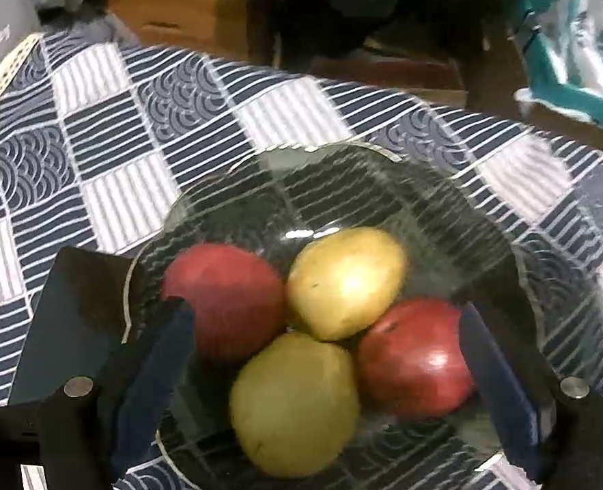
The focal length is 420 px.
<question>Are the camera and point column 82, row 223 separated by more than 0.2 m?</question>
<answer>yes</answer>
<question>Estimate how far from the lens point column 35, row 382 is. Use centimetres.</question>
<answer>22.7 cm.</answer>
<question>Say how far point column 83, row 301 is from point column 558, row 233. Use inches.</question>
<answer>My estimate is 13.9 in.</answer>
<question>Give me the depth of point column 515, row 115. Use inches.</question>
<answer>About 20.2 in from the camera.</answer>
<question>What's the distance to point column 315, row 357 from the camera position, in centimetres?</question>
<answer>I'd estimate 21.0 cm.</answer>
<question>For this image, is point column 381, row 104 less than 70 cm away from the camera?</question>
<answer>yes</answer>
